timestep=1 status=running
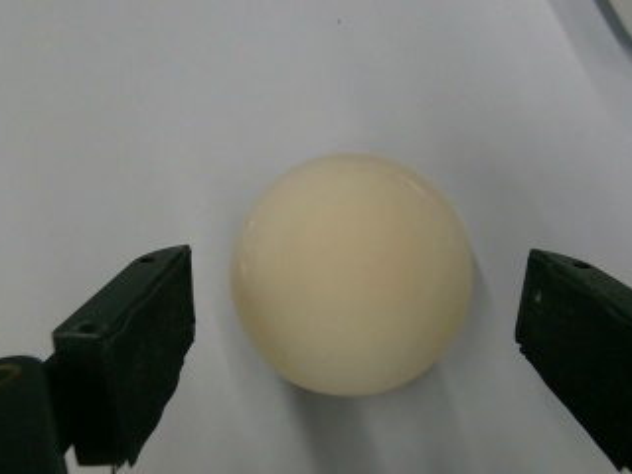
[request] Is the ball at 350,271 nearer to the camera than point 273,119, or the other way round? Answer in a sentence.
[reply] The ball at 350,271 is nearer the lens.
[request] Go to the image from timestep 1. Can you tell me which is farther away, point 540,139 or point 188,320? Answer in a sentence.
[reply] The more distant is point 540,139.
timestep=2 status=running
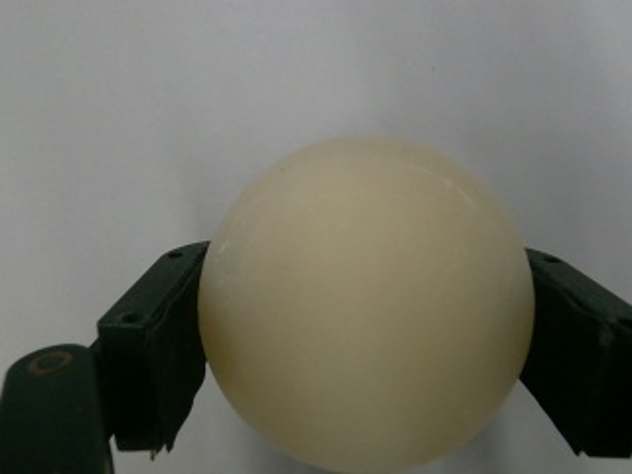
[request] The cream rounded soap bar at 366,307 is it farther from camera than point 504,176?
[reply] no
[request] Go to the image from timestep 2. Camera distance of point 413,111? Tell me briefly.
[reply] Roughly 112 mm from the viewpoint.
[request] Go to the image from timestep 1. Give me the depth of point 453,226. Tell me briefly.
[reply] Maybe 117 mm.
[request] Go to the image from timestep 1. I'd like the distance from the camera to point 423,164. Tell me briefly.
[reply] 150 mm, roughly.
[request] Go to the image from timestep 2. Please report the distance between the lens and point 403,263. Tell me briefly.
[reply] Somewhere near 71 mm.
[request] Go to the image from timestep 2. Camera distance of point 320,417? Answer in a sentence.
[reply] Its depth is about 75 mm.
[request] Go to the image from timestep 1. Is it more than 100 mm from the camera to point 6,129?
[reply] yes
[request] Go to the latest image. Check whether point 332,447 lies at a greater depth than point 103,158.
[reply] no
